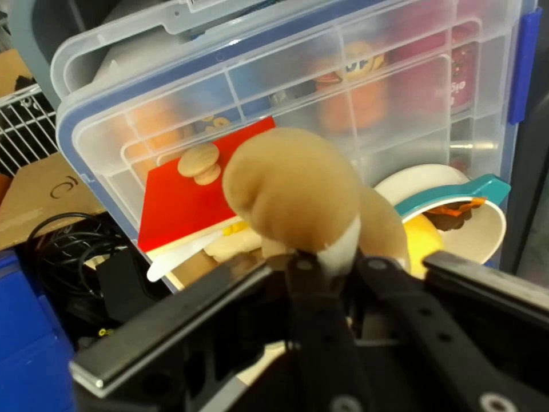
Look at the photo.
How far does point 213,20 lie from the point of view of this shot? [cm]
Approximately 34.4 centimetres.
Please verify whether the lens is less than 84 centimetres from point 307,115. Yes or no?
Yes.
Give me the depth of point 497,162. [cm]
Approximately 43.1 centimetres.
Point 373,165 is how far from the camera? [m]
Approximately 0.403 metres.
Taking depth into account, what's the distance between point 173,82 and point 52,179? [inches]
Approximately 17.2 inches.
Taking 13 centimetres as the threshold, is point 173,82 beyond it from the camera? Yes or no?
Yes.
